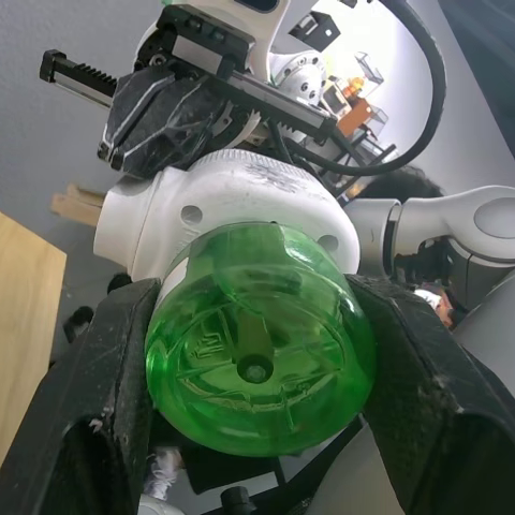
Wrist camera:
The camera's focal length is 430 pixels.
The range from the camera to the green translucent bottle near (260, 343) is 3.0 inches.
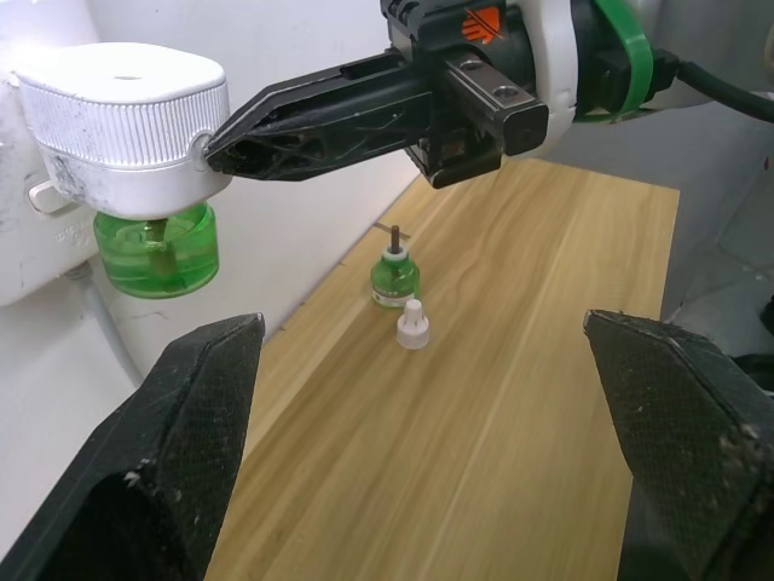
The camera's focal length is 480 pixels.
The range from the camera to the small white cap near (413, 326) is 15.2 inches.
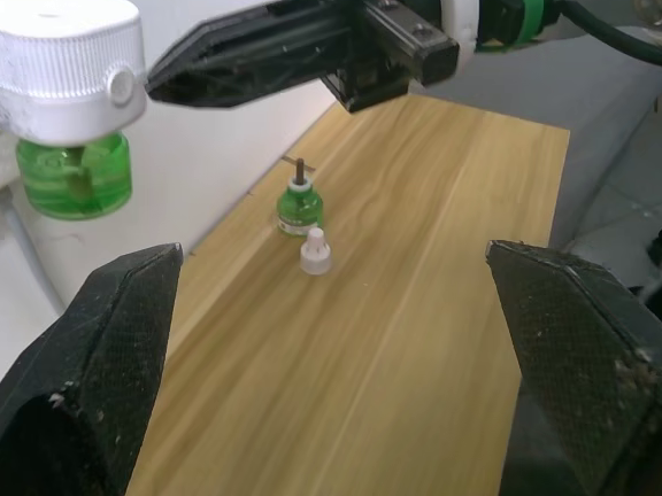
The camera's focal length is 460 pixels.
The range from the camera to the small white cap near (313, 252) is 15.4 inches.
